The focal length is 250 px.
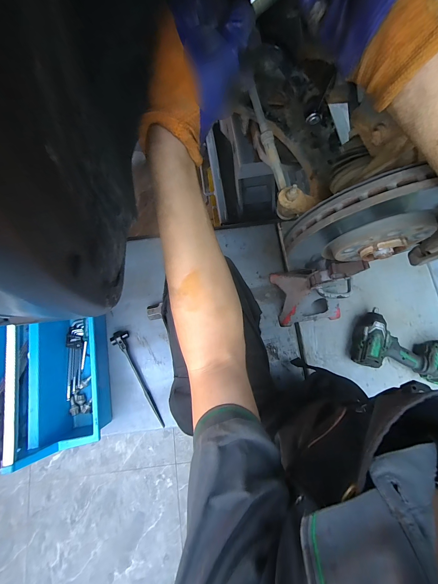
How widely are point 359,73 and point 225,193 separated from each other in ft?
2.973

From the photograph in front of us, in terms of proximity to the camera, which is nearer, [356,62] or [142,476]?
[356,62]

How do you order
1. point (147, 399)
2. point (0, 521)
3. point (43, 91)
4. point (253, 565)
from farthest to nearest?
point (0, 521)
point (147, 399)
point (43, 91)
point (253, 565)

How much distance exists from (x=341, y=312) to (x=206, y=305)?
2.097 feet

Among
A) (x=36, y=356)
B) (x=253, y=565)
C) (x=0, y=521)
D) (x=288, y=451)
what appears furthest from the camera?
(x=0, y=521)

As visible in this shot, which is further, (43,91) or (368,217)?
(368,217)

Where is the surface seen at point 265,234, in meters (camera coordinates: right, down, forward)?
(0.160, -0.194, 0.848)

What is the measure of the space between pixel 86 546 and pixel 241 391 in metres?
1.636

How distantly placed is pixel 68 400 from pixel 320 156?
873mm

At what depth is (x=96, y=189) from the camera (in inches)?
10.70

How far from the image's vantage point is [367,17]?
197 mm

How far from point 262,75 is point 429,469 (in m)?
0.657

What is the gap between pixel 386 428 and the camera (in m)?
0.178

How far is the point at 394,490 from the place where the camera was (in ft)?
0.530

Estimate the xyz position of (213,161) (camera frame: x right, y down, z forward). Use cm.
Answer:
(-2.5, -59.7, 114.1)

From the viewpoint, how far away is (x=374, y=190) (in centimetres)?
29.8

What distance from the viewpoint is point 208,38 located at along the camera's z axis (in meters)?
0.218

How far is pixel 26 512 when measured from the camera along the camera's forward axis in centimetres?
122.5

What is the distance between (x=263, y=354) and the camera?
0.444 m

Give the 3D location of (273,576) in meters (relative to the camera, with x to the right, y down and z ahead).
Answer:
(0.035, 0.183, 0.160)

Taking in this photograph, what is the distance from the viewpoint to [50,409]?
62.6cm

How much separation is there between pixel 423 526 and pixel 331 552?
0.056 metres

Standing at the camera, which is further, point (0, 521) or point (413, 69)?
point (0, 521)
